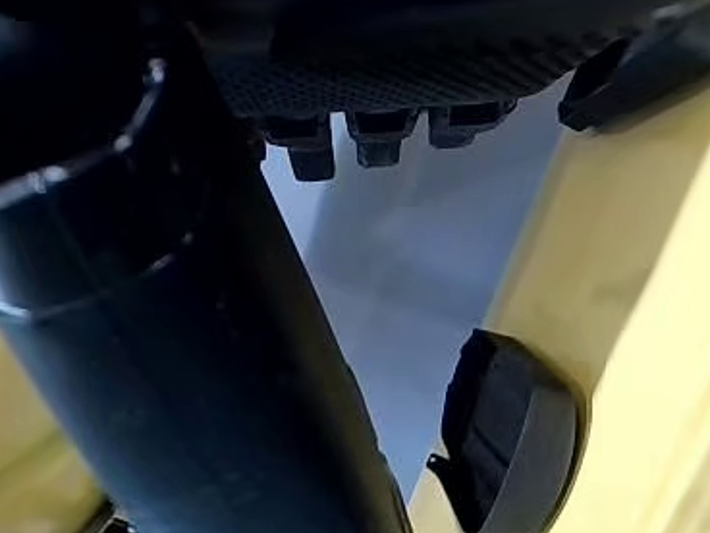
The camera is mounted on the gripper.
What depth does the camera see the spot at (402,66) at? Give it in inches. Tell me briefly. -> The spot at (402,66) sits about 2.5 inches away.
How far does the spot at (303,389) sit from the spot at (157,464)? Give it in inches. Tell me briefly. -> About 0.7 inches.
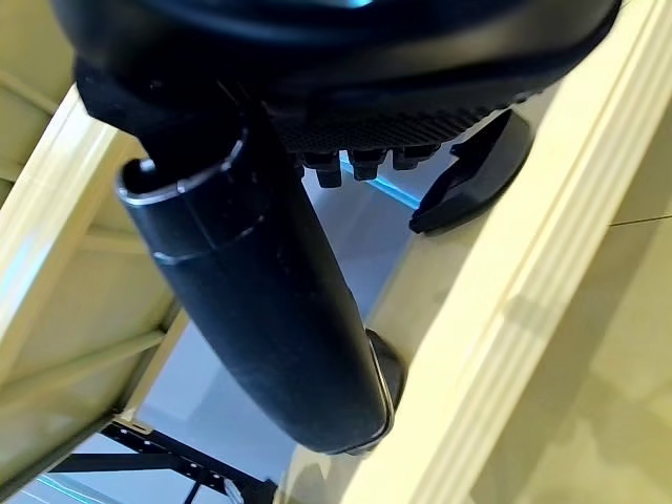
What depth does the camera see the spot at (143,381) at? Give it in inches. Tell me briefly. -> The spot at (143,381) sits about 28.3 inches away.
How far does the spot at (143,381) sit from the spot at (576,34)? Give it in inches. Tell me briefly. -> About 34.5 inches.
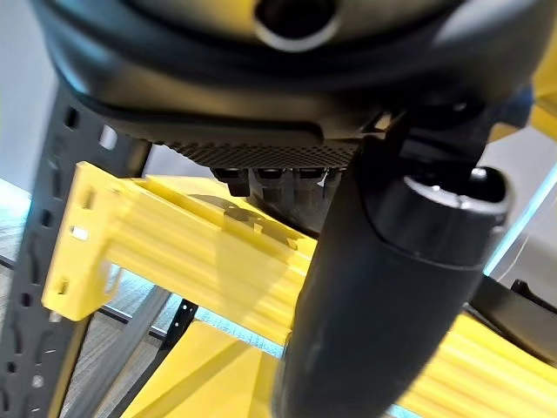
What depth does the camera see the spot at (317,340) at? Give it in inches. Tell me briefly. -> The spot at (317,340) sits about 3.1 inches away.
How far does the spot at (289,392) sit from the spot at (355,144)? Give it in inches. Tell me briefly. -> About 3.2 inches.
